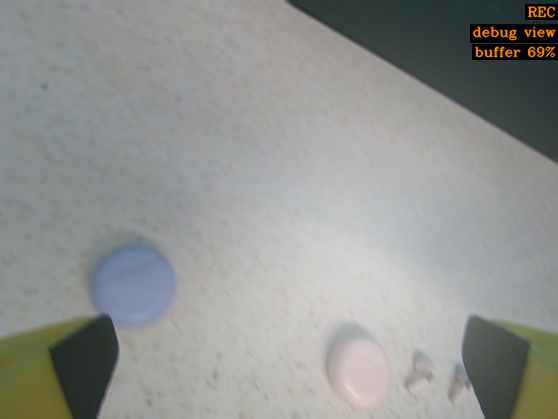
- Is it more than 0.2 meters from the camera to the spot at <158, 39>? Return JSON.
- {"estimate": true}
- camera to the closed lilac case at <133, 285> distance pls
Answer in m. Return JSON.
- {"estimate_m": 0.216}
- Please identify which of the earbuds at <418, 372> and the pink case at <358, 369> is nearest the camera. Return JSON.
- {"estimate": "pink case"}
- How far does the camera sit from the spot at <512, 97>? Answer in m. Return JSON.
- {"estimate_m": 0.492}
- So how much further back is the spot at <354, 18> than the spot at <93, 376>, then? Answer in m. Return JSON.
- {"estimate_m": 0.348}
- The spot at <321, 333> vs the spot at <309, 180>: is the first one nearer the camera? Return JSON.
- {"estimate": true}
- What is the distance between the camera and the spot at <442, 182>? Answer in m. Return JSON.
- {"estimate_m": 0.422}
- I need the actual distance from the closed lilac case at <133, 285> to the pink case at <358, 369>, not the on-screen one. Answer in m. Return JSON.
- {"estimate_m": 0.165}
